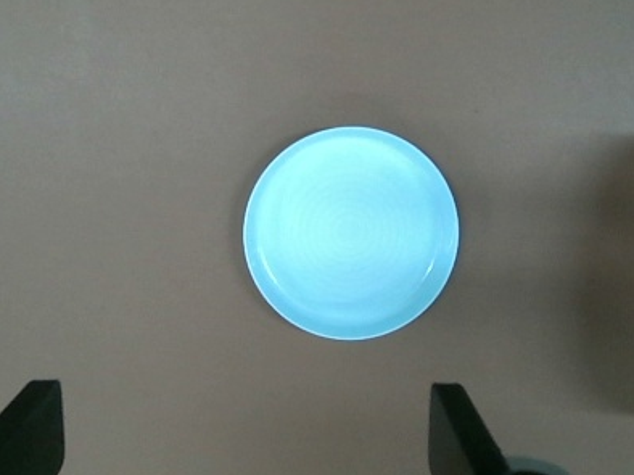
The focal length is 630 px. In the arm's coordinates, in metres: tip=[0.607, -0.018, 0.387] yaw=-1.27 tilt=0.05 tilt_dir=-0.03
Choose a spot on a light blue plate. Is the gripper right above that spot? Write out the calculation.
Light blue plate: pixel (353, 216)
Where the gripper would land: (267, 235)
Offset right in the picture: about 0.076 m
Offset up in the picture: about 0.014 m
Picture right, in the arm's axes = (cos(yaw), sin(yaw)) = (cos(-1.27), sin(-1.27)) = (0.296, -0.955)
Picture up, in the arm's axes = (-sin(yaw), cos(yaw)) = (0.955, 0.296)
Move = offset right * picture right + offset up * picture up = 0.076 * (0.296, -0.955) + 0.014 * (0.955, 0.296) = (0.036, -0.068) m
Target = tip + move = (0.607, -0.018) + (0.036, -0.068) = (0.643, -0.086) m
Distance to move = sqrt(0.036^2 + (-0.068)^2) = 0.077 m
Lined up (within 0.02 m)? 0.077 >= 0.02, so no
